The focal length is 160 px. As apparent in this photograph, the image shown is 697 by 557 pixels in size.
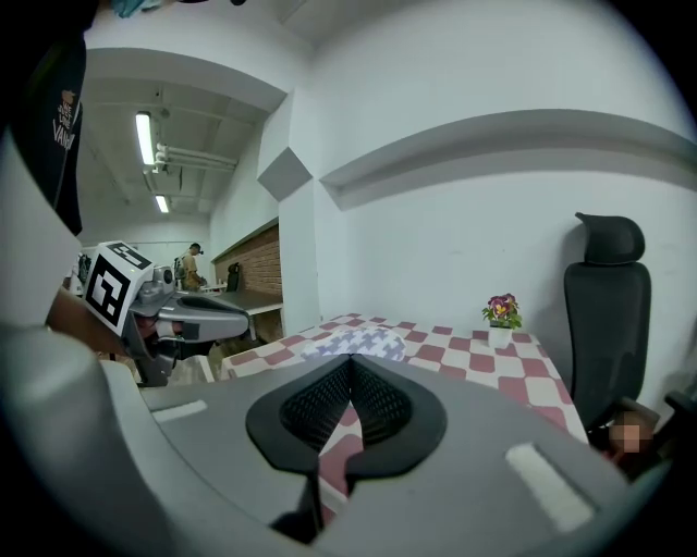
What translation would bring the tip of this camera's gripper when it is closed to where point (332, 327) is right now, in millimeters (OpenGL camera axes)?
(-62, -167, -545)

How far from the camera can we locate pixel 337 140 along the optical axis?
0.691 meters

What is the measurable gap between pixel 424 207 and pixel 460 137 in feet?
1.044

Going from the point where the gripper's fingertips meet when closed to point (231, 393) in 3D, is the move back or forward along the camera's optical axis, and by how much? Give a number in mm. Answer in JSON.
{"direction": "back", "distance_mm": 57}

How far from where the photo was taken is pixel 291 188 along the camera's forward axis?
2.944ft

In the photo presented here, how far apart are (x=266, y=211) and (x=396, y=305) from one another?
1341 millimetres

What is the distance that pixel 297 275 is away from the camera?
0.929 m

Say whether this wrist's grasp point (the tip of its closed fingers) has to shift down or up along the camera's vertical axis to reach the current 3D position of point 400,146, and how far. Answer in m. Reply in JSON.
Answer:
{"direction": "up", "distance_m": 0.566}

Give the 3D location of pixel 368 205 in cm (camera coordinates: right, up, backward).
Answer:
(9.7, 35.6, -79.8)

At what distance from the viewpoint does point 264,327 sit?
197.0 cm

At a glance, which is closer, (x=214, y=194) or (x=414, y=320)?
(x=414, y=320)

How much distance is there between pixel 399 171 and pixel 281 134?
676 mm

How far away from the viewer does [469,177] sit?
49.4cm

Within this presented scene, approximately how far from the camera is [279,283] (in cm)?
154.6

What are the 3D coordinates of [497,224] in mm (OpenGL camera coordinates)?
(530, 180, -458)

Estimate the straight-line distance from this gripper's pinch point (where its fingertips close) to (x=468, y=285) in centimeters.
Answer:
63.3

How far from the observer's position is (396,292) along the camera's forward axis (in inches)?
29.10

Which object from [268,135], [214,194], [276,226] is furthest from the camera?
[214,194]

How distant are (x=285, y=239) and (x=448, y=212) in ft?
2.971

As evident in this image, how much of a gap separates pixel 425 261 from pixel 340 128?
0.779 m

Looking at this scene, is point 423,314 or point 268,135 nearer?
point 423,314

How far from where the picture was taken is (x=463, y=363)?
0.330 metres

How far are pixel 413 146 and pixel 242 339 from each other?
290.2 centimetres

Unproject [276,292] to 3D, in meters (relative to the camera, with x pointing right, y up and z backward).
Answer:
(-0.763, -0.182, -1.611)

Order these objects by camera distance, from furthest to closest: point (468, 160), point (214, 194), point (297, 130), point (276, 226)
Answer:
point (214, 194) → point (276, 226) → point (297, 130) → point (468, 160)

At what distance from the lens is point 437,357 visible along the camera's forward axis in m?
0.380

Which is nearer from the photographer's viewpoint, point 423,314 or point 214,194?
point 423,314
